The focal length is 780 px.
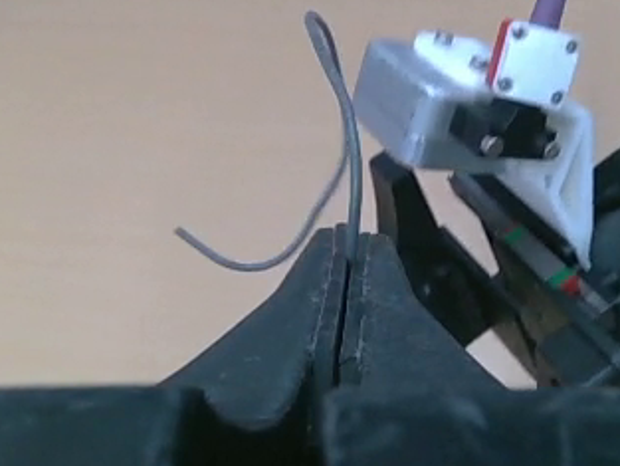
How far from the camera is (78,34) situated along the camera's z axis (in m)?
0.714

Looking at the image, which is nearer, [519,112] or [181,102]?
[519,112]

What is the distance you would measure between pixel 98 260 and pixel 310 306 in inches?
20.49

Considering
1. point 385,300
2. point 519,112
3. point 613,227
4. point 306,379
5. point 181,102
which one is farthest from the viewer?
point 181,102

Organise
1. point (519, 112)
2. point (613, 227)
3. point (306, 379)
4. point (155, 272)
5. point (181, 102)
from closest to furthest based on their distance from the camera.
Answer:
point (306, 379) < point (519, 112) < point (613, 227) < point (155, 272) < point (181, 102)

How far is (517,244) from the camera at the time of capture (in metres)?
0.230

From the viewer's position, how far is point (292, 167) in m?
0.608

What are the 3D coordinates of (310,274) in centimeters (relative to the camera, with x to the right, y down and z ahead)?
(0.0, 0.6, 11.7)

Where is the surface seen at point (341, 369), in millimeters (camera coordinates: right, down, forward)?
(4, 14, 85)

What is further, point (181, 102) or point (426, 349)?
point (181, 102)

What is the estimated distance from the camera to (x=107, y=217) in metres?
0.616

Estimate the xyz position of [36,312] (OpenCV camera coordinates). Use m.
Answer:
(-0.196, 0.056, 0.588)

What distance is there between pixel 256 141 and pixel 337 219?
9.9 cm

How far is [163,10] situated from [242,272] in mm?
282

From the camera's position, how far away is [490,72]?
192 mm

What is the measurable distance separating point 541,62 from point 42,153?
54.1 cm

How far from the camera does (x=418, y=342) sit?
0.091 meters

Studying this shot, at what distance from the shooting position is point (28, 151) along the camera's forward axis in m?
0.659

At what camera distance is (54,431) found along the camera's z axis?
35 mm

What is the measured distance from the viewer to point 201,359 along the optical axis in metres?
0.091

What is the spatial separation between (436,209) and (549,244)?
339 millimetres

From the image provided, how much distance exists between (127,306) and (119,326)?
0.050 feet

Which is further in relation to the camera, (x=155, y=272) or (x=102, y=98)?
(x=102, y=98)
